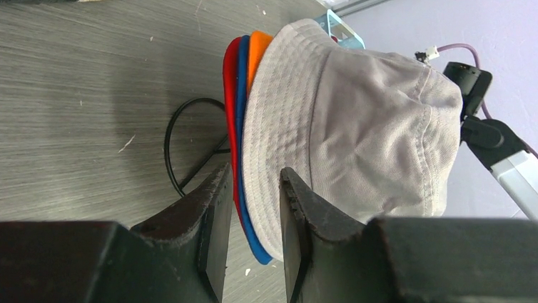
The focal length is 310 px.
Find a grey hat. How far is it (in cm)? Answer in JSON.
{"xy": [352, 118], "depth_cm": 21.5}
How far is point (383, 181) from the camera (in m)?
0.21
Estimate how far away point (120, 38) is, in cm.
31.0
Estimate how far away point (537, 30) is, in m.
0.64
